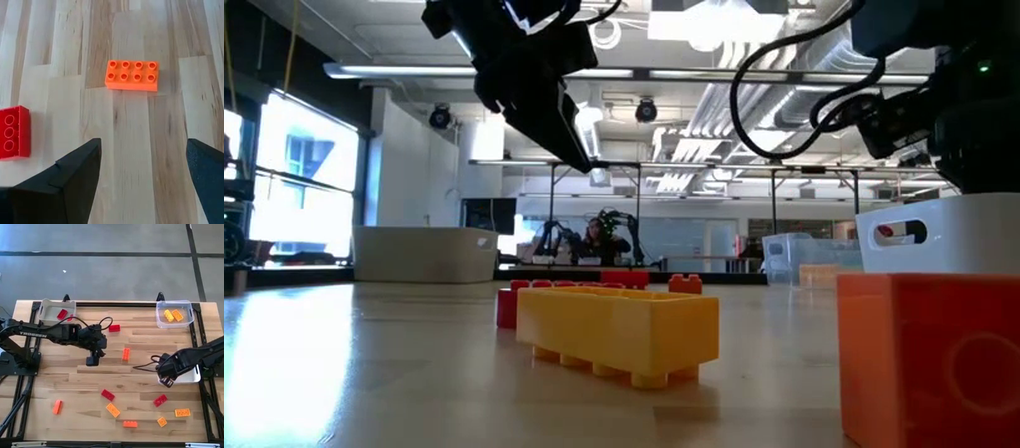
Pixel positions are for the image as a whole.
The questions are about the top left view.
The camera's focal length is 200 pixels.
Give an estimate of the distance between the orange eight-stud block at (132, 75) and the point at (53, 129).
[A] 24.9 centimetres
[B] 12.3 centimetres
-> [B] 12.3 centimetres
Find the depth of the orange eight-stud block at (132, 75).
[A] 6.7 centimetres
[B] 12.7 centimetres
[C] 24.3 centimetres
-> [C] 24.3 centimetres
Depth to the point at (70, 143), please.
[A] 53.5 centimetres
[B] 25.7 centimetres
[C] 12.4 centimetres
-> [B] 25.7 centimetres
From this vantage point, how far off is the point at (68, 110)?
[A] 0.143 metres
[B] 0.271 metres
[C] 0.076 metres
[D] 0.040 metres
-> [B] 0.271 metres
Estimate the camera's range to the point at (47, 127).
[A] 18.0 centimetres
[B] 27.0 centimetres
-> [B] 27.0 centimetres
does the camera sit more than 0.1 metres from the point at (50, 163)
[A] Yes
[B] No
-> [A] Yes
